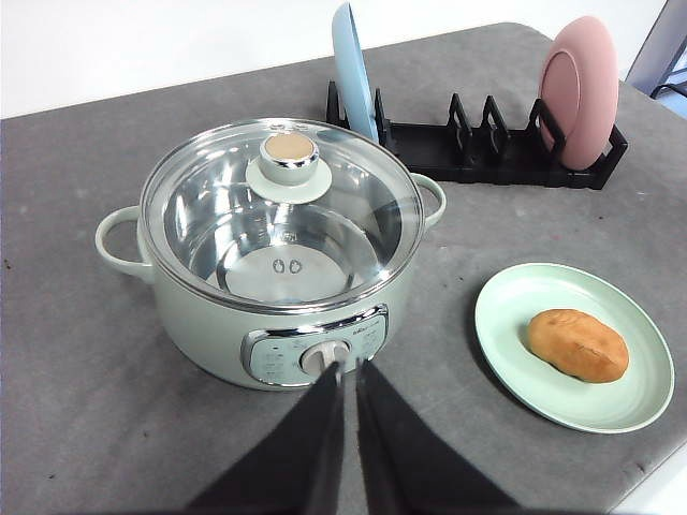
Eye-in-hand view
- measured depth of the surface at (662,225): 26.9 in
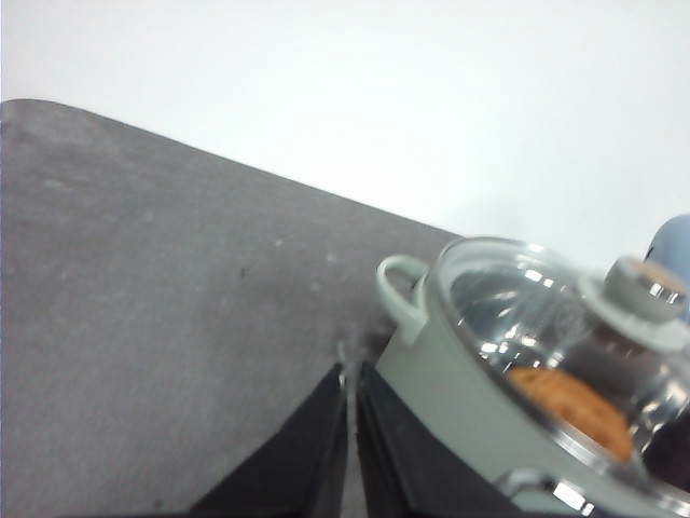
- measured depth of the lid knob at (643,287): 11.5 in
